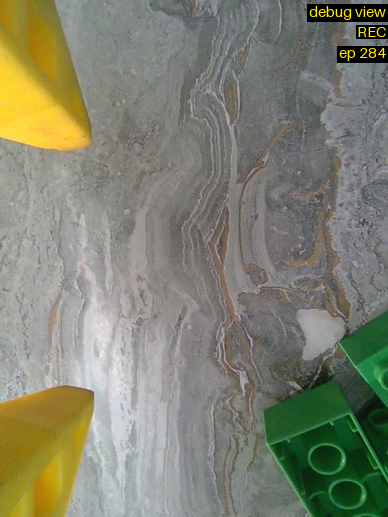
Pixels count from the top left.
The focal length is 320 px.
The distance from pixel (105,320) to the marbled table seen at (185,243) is 0.050 meters.
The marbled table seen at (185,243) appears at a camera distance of 0.126 meters.
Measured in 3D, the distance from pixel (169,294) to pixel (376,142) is 0.094 meters.
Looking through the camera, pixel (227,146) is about 0.116 meters away.
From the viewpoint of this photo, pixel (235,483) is 0.144 meters away.
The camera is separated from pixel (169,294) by 0.131 meters.
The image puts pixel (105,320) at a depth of 0.137 meters.
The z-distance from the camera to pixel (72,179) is 0.127 meters.
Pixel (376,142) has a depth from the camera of 0.109 meters.
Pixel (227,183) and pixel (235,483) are 0.134 meters apart.
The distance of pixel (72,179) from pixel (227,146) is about 0.063 meters.
